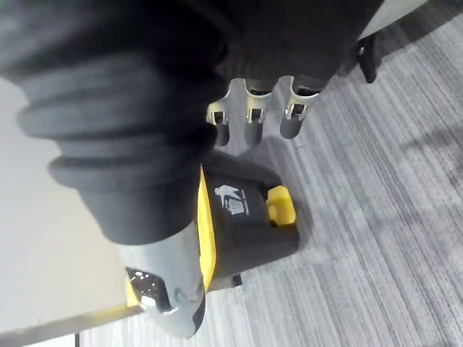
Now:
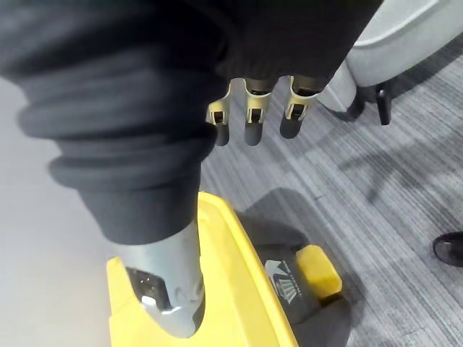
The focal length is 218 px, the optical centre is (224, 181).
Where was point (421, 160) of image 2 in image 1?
[388, 121]
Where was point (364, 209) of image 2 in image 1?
[330, 161]
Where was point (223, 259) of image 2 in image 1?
hidden
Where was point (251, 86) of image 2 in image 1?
on the gripper
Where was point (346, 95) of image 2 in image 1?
hidden
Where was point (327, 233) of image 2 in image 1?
[297, 179]
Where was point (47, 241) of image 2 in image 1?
hidden
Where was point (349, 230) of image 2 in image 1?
[314, 177]
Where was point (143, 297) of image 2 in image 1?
on the gripper
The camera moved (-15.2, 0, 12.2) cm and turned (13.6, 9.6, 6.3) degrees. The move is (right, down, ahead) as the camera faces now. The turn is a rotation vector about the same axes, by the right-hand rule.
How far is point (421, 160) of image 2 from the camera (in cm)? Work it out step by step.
Same point in image 1: (388, 121)
Lens distortion: small
With the camera's turn undone = (388, 121) rotated by (-13.6, -9.6, -6.3) degrees = (328, 164)
Parallax in x = 328 - 421 = -93 px
Pixels from centre = 328 - 224 = 104 px
Depth = (focal length * move right - pixels from centre * move ahead) / parallax = (218 * (-15.2) - 104 * 12.2) / (-93) = (-3313.6 - 1268.8) / (-93) = -4582.4 / (-93) = 49.3 cm
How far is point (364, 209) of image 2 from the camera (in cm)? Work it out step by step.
Same point in image 1: (330, 161)
Lens distortion: small
With the camera's turn undone = (330, 161) rotated by (-13.6, -9.6, -6.3) degrees = (288, 204)
Parallax in x = 288 - 364 = -76 px
Pixels from centre = 288 - 224 = 64 px
Depth = (focal length * move right - pixels from centre * move ahead) / parallax = (218 * (-15.2) - 64 * 12.2) / (-76) = (-3313.6 - 780.8) / (-76) = -4094.4 / (-76) = 53.9 cm
